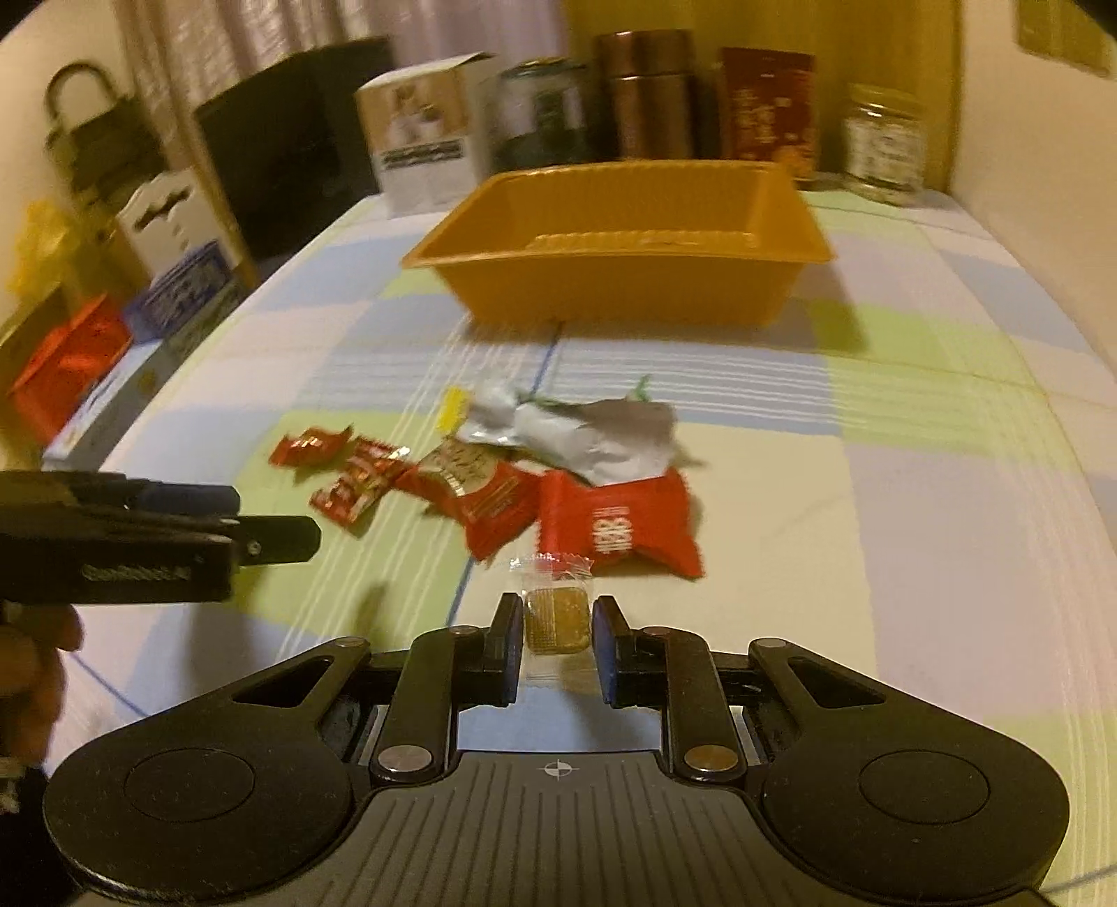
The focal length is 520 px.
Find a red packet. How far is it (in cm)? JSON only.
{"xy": [607, 524], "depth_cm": 19.8}
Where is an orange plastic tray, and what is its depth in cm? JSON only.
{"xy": [634, 231], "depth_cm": 43.0}
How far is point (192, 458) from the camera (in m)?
0.310
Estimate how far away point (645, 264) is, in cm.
28.0
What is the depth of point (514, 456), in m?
0.264
